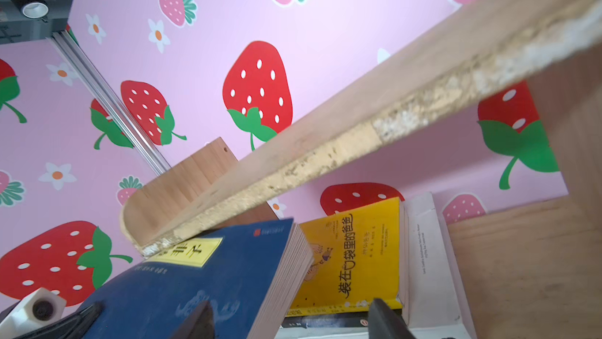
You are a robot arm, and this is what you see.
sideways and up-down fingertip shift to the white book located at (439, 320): 123 millimeters to the right, 102 millimeters down
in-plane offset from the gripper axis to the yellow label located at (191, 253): 84 millimeters to the left, 65 millimeters down
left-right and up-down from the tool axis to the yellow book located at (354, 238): 83 millimeters to the right, 118 millimeters down
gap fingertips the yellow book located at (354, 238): 231 millimeters
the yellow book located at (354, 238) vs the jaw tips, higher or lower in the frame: higher
